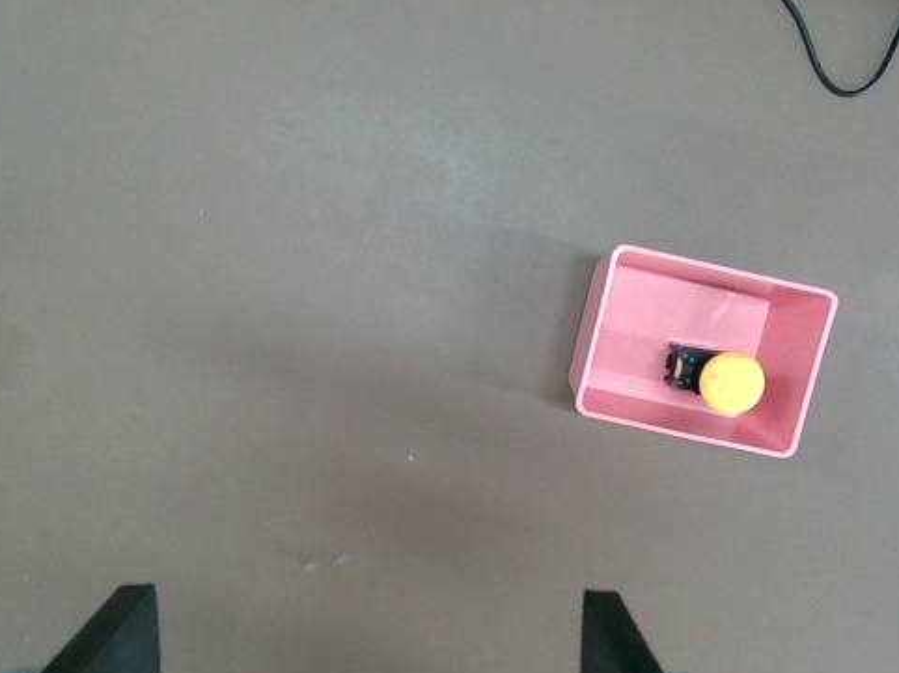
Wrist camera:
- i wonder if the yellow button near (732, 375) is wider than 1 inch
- Yep.
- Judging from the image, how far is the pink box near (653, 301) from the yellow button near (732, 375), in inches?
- The estimated distance from the yellow button near (732, 375) to the pink box near (653, 301) is 3.7 inches.
